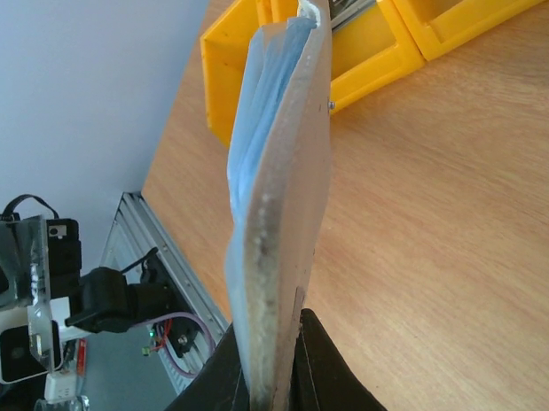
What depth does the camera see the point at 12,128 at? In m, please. About 0.599 m.
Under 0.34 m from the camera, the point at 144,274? No.
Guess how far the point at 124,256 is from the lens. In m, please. About 0.753 m.
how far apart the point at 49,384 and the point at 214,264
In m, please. About 0.649 m.
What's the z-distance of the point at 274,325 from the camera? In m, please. About 0.068 m.
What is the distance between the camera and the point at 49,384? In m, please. About 0.833 m.
